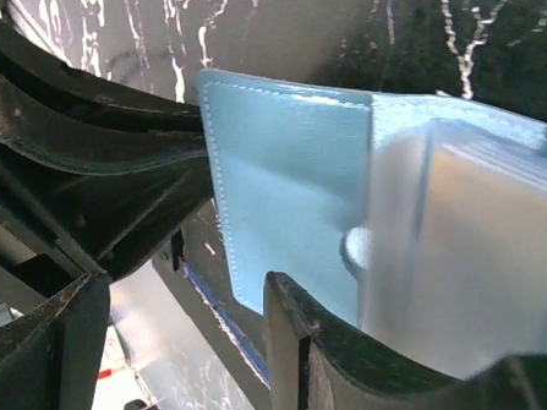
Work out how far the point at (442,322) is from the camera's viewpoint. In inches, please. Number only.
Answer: 5.9
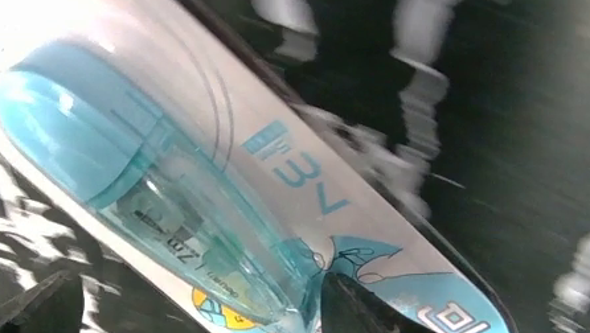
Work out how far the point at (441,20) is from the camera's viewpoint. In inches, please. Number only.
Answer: 4.1
